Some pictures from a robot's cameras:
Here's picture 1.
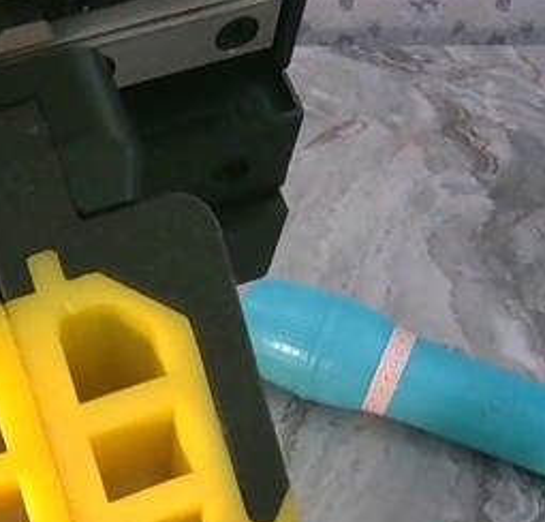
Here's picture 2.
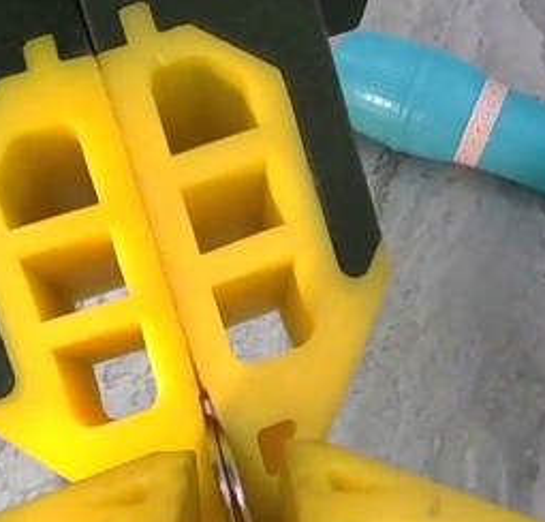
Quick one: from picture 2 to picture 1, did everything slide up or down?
Down

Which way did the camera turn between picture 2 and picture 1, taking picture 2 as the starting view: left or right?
Right

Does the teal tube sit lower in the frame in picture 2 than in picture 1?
No

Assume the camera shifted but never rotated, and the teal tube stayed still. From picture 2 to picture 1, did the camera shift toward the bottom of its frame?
No

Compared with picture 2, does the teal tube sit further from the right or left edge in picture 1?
Right

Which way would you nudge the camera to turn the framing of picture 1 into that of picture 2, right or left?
Left

